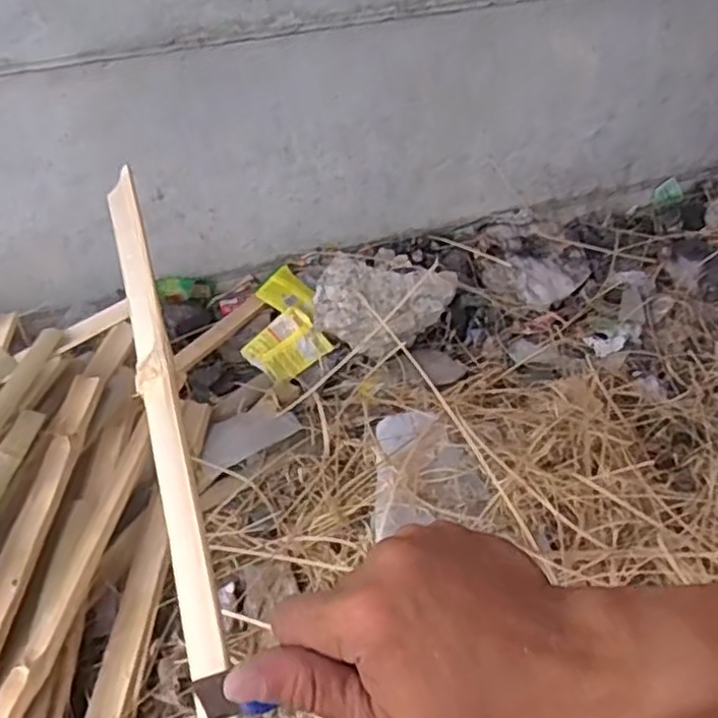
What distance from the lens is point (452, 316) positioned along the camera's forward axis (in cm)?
117.3

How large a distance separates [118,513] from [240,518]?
5.99 inches

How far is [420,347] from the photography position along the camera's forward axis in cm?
115.9

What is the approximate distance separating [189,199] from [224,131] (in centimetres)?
12.6

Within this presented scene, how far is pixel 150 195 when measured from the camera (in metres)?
1.106

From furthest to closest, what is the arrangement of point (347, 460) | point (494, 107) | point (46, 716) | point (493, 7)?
1. point (494, 107)
2. point (493, 7)
3. point (347, 460)
4. point (46, 716)

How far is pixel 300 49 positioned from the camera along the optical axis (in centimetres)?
101.2

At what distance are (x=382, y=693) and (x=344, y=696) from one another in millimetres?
17

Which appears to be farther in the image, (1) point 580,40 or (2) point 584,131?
(2) point 584,131

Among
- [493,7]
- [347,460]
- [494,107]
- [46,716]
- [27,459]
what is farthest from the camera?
[494,107]

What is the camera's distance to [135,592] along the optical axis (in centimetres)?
83.0

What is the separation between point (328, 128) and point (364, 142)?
0.229ft

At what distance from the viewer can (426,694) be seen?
256 mm

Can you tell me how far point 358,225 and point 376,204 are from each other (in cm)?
4.8

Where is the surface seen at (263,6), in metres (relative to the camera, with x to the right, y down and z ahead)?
(-0.132, -0.488, 0.976)

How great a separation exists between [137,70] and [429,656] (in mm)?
952

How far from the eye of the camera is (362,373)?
1123 mm

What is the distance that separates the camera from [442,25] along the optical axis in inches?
41.90

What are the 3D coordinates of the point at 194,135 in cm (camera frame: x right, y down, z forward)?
(-24.6, -33.4, 105.5)

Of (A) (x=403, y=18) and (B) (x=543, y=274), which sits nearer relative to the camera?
(A) (x=403, y=18)

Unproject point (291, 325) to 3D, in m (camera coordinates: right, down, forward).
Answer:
(-0.109, -0.053, 1.136)

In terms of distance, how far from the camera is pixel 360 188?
1208 millimetres

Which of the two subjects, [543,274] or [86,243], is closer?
[86,243]
